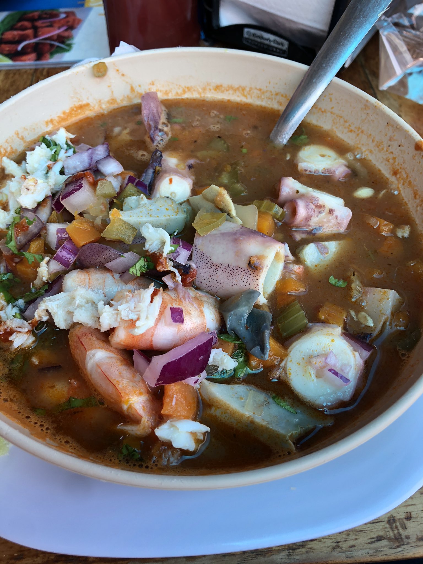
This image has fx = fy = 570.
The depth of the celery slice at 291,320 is 25 cm.
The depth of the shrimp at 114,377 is 22 cm.
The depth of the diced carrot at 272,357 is 24 cm.
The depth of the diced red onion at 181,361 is 22 cm.
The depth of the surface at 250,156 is 31 cm.
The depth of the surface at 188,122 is 33 cm.
